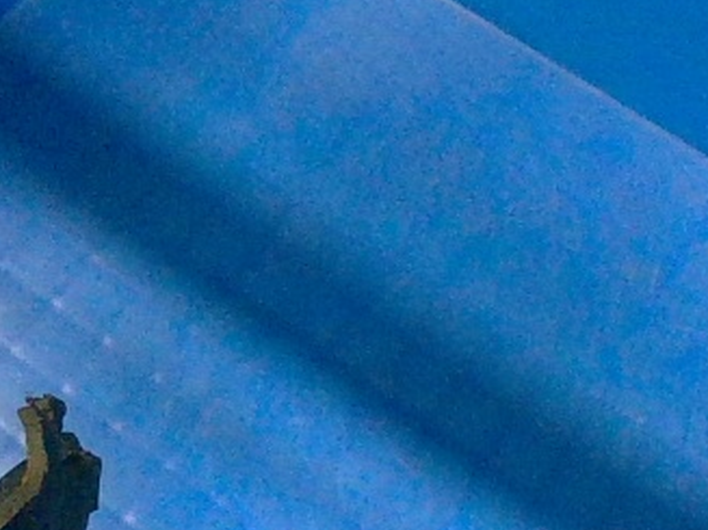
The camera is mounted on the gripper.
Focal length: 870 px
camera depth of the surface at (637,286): 12.4 in.
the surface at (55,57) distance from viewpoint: 12.9 in.
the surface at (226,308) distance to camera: 11.9 in.
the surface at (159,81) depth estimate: 13.0 in.
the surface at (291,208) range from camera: 12.5 in.
